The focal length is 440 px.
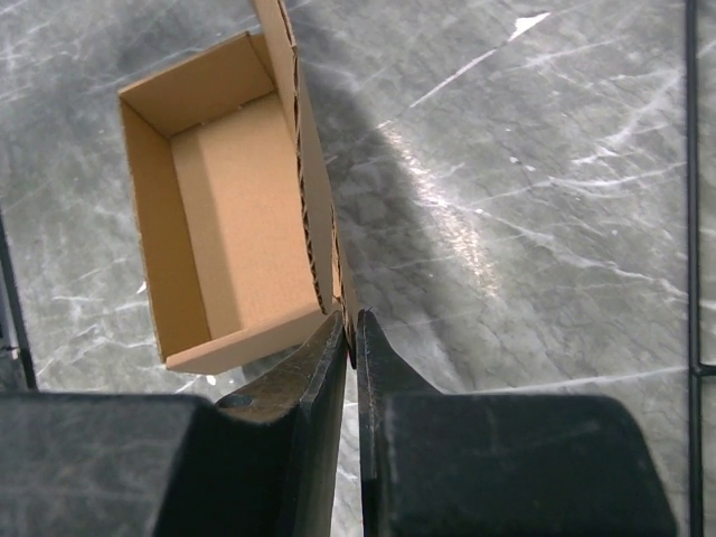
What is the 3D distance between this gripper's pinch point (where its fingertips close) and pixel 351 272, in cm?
11.7

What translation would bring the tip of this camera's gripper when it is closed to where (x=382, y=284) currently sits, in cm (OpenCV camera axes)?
(1.4, -0.8, 10.8)

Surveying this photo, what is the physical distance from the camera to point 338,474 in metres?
0.24

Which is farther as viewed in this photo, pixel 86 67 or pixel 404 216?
pixel 86 67

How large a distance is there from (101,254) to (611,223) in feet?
1.13

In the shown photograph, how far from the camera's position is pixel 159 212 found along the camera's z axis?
0.907 feet

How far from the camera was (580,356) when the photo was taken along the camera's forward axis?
8.60 inches

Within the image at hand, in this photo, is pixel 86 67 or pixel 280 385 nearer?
pixel 280 385

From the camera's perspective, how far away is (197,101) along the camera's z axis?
0.29 metres

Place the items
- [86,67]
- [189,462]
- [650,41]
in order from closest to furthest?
1. [189,462]
2. [650,41]
3. [86,67]

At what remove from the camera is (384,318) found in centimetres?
25.3

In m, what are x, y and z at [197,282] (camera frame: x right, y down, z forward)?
(-0.109, 0.011, 0.284)

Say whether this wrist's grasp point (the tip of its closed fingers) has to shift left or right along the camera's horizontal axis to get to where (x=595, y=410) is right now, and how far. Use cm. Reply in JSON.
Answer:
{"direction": "right", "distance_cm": 2.3}

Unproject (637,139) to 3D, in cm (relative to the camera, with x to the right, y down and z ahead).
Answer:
(14.5, -6.8, 23.3)

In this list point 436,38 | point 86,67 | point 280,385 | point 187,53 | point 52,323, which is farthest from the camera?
point 86,67

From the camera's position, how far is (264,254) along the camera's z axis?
0.923 feet

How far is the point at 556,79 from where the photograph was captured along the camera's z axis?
0.25 meters

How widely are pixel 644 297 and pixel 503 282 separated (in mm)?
67

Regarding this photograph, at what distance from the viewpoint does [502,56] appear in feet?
0.88

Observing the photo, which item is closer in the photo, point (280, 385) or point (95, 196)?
point (280, 385)

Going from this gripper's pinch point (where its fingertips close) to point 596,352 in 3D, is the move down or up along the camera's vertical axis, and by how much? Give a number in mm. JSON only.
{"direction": "down", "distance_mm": 25}

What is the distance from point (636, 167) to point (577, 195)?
3.2 centimetres

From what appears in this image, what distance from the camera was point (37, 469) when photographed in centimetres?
3.1

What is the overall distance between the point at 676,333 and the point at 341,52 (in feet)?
0.86

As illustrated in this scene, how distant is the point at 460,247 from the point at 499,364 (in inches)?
2.62

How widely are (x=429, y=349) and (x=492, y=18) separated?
0.21 m

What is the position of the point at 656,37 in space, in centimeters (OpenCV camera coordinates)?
(16.1, -12.7, 24.2)
